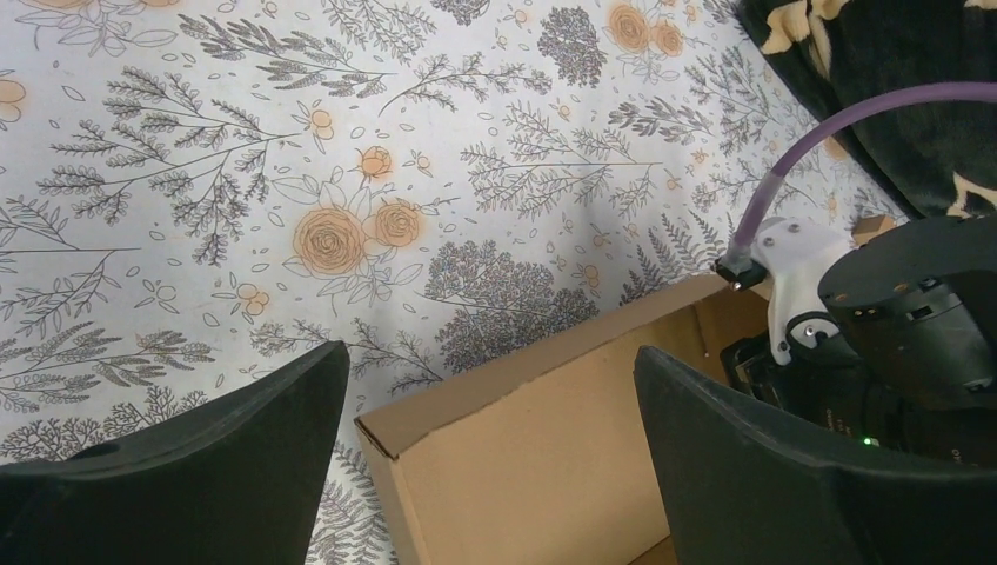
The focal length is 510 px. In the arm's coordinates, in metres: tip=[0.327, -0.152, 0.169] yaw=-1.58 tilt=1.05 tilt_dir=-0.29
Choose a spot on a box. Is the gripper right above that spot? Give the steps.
Box: pixel (507, 453)
Where the gripper would land: (374, 348)
Error right in the picture ≈ 0.078 m
Error up in the picture ≈ -0.062 m
Picture right, in the arm's axes = (cos(yaw), sin(yaw)) = (cos(-1.58), sin(-1.58)) = (-0.009, -1.000)
Picture up, in the arm's axes = (-sin(yaw), cos(yaw)) = (1.000, -0.009)
Move = error right × picture right + error up × picture up = 0.078 × (-0.009, -1.000) + (-0.062) × (1.000, -0.009) = (-0.063, -0.077) m
Target = tip + move = (0.327, -0.152) + (-0.063, -0.077) = (0.264, -0.229) m
Distance to move = √((-0.063)² + (-0.077)²) = 0.099 m
Lined up (within 0.02 m)? 0.099 ≥ 0.02, so no
